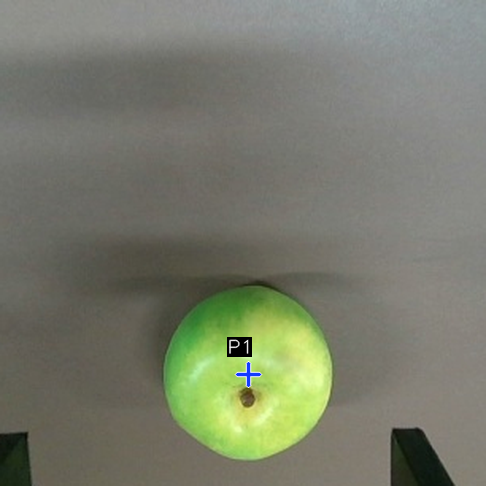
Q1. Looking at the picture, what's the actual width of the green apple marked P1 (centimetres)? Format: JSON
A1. {"answer_cm": 7.8}

